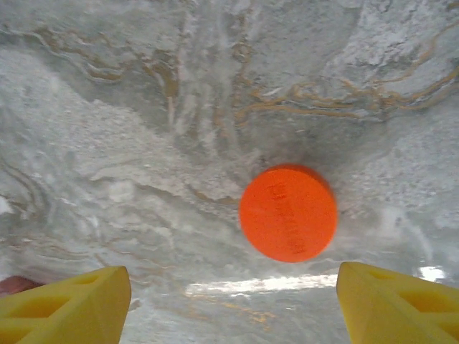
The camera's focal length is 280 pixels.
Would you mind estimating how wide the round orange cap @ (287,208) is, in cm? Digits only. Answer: 5.0
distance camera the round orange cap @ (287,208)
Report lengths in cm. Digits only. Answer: 14.2
